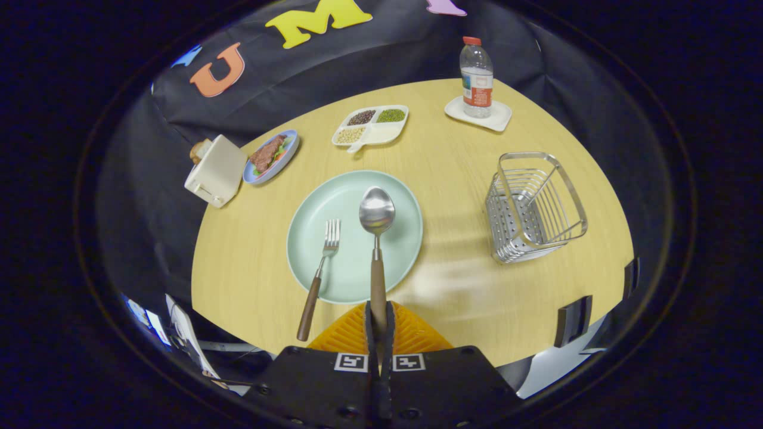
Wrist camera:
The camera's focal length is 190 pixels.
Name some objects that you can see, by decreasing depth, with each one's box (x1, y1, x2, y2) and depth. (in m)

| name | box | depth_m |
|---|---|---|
| blue oval plate | [243, 129, 299, 185] | 0.422 |
| cooked meat | [249, 135, 287, 173] | 0.414 |
| white divided dish | [332, 105, 409, 153] | 0.358 |
| white divided dish | [445, 96, 512, 132] | 0.305 |
| fork with brown handle | [297, 219, 340, 341] | 0.275 |
| light green plate | [287, 170, 423, 304] | 0.243 |

